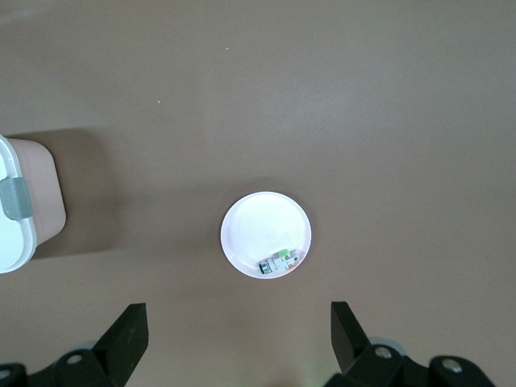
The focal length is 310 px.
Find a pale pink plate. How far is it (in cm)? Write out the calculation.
Location: (263, 226)
Edges: (220, 235), (310, 235)
Size in pixels = 310 - 220 = 90 px
True size ≈ 18.6 cm
Depth = focal length × true size / size in pixels = 310 × 18.6 / 90 = 64.1 cm
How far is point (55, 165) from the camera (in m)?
0.626
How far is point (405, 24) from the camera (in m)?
0.587
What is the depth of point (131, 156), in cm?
62.6
